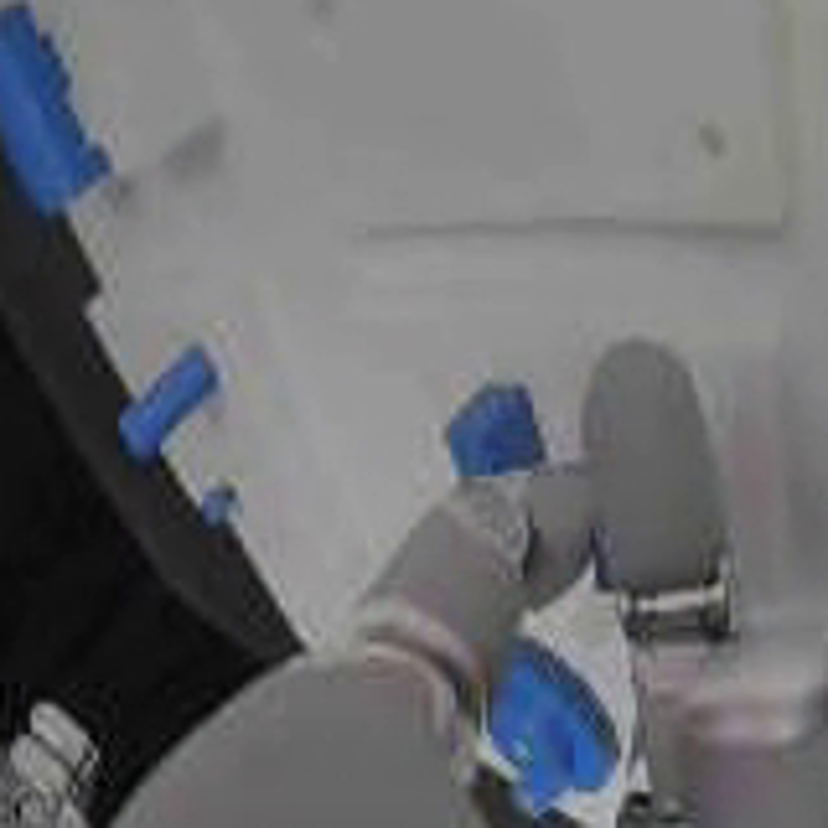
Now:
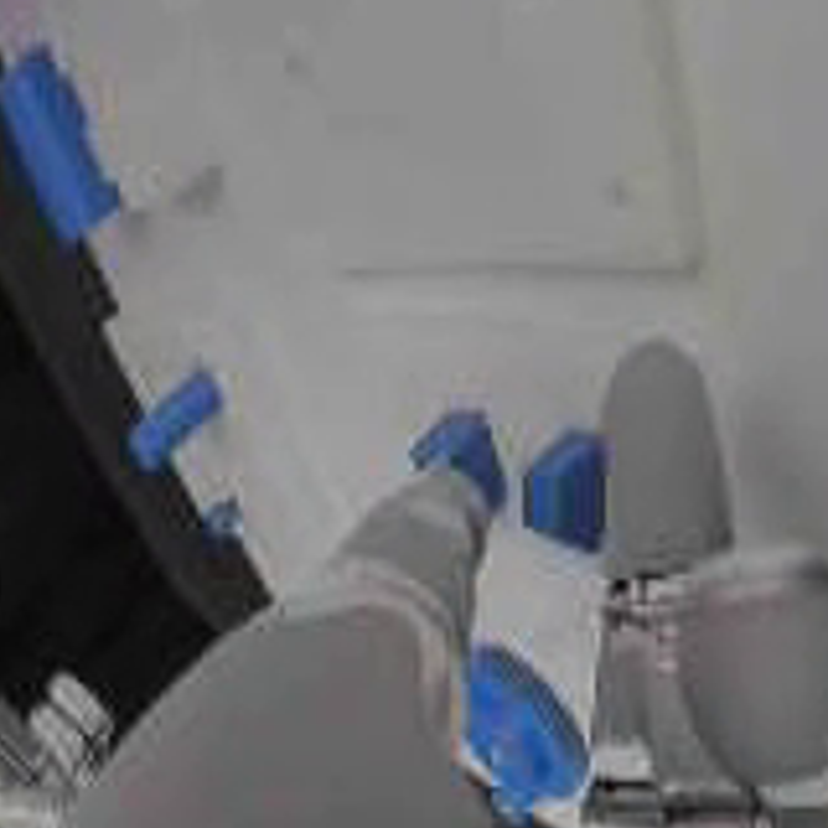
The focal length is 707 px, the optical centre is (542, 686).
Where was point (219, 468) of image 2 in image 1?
[216, 454]
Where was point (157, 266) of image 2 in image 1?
[148, 237]
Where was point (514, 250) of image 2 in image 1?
[578, 205]
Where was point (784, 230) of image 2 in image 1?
out of view
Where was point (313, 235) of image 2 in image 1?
[330, 194]
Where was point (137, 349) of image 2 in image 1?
[123, 329]
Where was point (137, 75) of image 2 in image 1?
[128, 26]
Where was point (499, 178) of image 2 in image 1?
[564, 123]
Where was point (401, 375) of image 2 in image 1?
[428, 347]
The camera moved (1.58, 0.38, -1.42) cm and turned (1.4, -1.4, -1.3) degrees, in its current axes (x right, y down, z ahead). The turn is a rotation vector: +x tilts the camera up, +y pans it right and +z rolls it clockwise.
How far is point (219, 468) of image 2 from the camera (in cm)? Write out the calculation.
In image 1: (216, 454)
Lens distortion: too large to triangulate
Depth by eye ≈ 30.4 cm
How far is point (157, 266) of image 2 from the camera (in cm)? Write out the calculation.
In image 1: (148, 237)
Lens distortion: too large to triangulate
Depth by eye ≈ 23.5 cm
